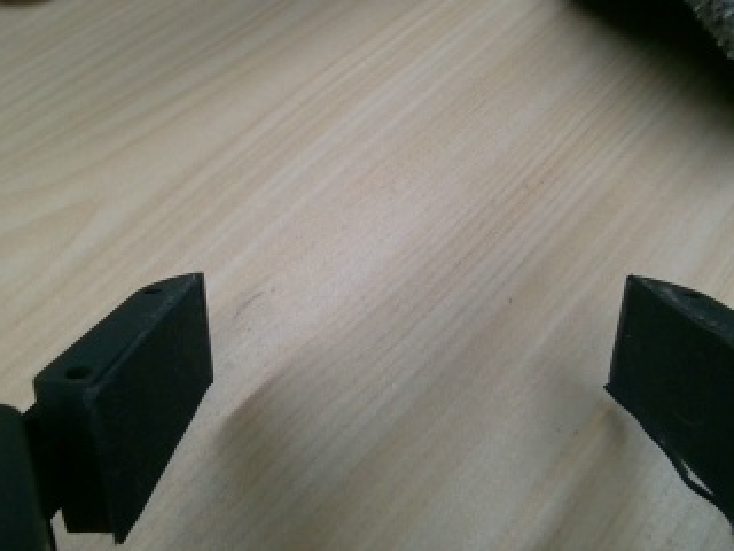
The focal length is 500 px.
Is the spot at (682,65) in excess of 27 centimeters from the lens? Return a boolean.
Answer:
false
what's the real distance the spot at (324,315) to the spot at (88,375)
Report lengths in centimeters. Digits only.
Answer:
6.5
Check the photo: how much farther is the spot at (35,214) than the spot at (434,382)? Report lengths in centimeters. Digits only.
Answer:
3.0
